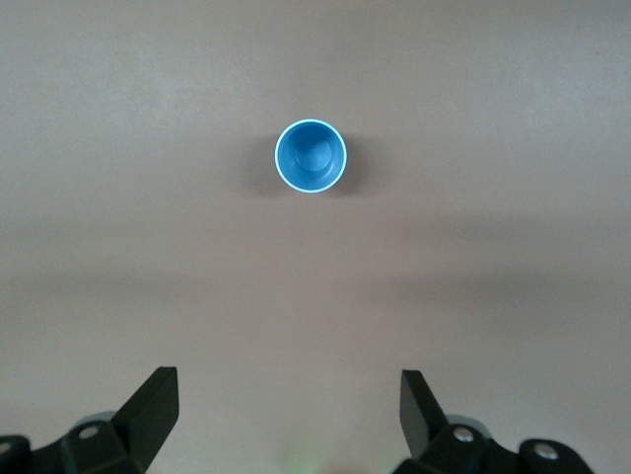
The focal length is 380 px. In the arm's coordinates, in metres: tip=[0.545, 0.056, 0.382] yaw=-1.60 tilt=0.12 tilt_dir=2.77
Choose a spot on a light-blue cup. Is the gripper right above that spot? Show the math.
Light-blue cup: at (310, 147)
Where the gripper would land: (317, 220)
Error right in the image ≈ -0.009 m
Error up in the image ≈ 0.098 m
Image right, in the arm's axes = (cos(yaw), sin(yaw)) = (cos(-1.60), sin(-1.60)) = (-0.029, -1.000)
Image up, in the arm's axes = (-sin(yaw), cos(yaw)) = (1.000, -0.029)
Move = error right × image right + error up × image up = -0.009 × (-0.029, -1.000) + 0.098 × (1.000, -0.029) = (0.098, 0.006) m
Goal = tip + move = (0.545, 0.056) + (0.098, 0.006) = (0.643, 0.062) m
Length of the move = √(0.098² + 0.006²) = 0.098 m
Lined up (within 0.02 m)? 0.098 ≥ 0.02, so no
